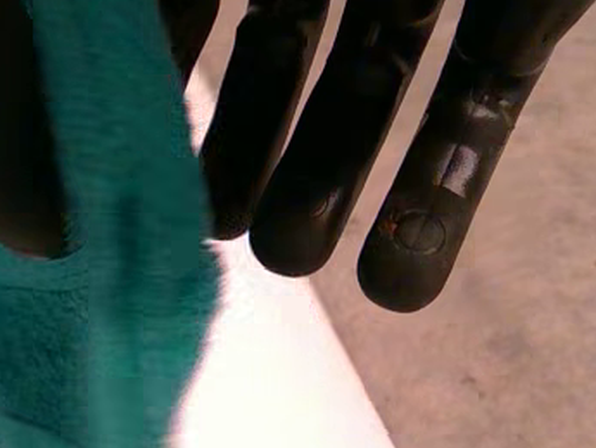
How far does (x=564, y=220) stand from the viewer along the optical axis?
0.665 m

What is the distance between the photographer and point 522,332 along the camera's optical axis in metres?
0.687

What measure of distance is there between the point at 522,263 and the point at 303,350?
0.732 feet

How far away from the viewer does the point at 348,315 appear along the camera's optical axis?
76.1cm

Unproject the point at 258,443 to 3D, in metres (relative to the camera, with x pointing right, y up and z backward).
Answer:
(-0.032, -0.180, -0.546)

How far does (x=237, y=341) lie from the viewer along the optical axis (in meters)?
0.596

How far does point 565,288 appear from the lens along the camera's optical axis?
66.8 centimetres

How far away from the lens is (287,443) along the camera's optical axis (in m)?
0.582

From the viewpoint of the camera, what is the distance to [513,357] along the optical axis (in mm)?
691

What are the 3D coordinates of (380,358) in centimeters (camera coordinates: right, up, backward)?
(8.8, -14.7, -75.0)

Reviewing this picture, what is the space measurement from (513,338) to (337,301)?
183mm

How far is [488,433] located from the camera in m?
0.707

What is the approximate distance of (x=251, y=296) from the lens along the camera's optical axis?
65.5 cm

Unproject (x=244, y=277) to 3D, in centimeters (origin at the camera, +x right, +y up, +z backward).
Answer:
(-5.3, -5.2, -66.1)
